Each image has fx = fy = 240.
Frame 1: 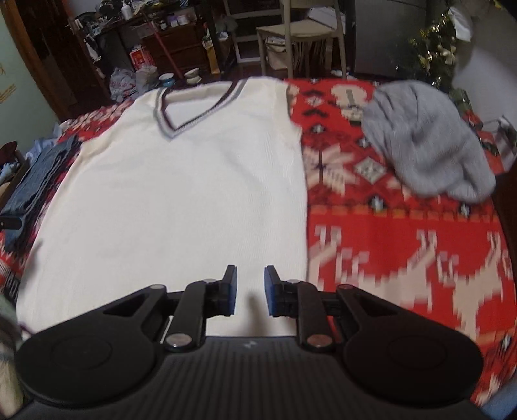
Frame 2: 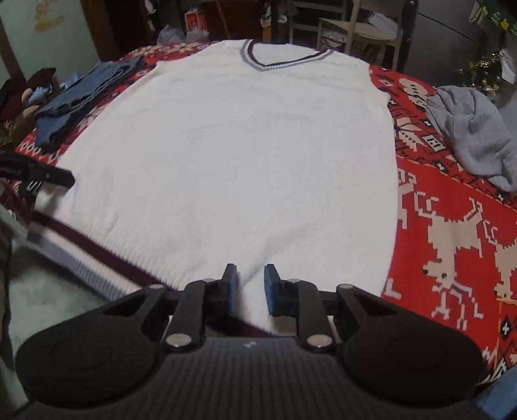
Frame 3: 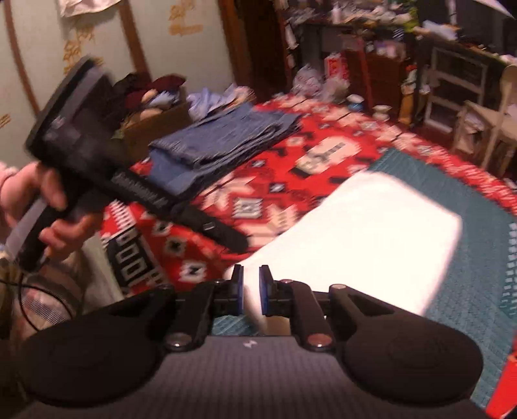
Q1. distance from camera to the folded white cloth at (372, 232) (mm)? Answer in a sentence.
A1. The folded white cloth at (372, 232) is at a depth of 190 millimeters.

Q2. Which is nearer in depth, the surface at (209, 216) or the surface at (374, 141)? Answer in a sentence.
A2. Of the surface at (374, 141) and the surface at (209, 216), the one nearer the lens is the surface at (209, 216).

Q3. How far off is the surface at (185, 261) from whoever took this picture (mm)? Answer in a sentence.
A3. The surface at (185, 261) lies at roughly 256 millimeters from the camera.

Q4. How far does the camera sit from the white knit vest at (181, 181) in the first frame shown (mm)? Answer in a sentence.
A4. In camera coordinates, the white knit vest at (181, 181) in the first frame shown has a depth of 297 millimeters.

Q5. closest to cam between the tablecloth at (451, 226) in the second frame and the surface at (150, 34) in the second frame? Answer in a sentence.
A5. Measured from the camera, the closer of the tablecloth at (451, 226) in the second frame and the surface at (150, 34) in the second frame is the tablecloth at (451, 226) in the second frame.

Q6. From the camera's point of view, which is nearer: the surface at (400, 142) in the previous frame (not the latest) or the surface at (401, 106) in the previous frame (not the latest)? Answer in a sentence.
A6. Of the surface at (400, 142) in the previous frame (not the latest) and the surface at (401, 106) in the previous frame (not the latest), the camera is closer to the surface at (400, 142) in the previous frame (not the latest).

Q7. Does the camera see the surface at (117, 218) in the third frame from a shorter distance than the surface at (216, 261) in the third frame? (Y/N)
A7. N

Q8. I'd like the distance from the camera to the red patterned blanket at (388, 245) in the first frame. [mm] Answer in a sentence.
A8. The red patterned blanket at (388, 245) in the first frame appears at a camera distance of 207 millimeters.

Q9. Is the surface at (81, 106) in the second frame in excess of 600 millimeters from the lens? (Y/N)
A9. N

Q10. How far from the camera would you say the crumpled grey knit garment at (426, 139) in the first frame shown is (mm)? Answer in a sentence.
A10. The z-distance from the camera to the crumpled grey knit garment at (426, 139) in the first frame shown is 216 millimeters.

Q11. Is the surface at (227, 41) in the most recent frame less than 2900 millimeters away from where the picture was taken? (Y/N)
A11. Y

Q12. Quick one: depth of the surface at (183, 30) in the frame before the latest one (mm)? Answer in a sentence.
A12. The camera sees the surface at (183, 30) in the frame before the latest one at a depth of 1727 millimeters.

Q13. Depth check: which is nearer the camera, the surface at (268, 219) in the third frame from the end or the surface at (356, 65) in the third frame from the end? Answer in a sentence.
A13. From the camera's viewpoint, the closer of the surface at (268, 219) in the third frame from the end and the surface at (356, 65) in the third frame from the end is the surface at (268, 219) in the third frame from the end.

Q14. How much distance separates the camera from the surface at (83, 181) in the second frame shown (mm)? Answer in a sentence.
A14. The scene depth at the surface at (83, 181) in the second frame shown is 237 millimeters.

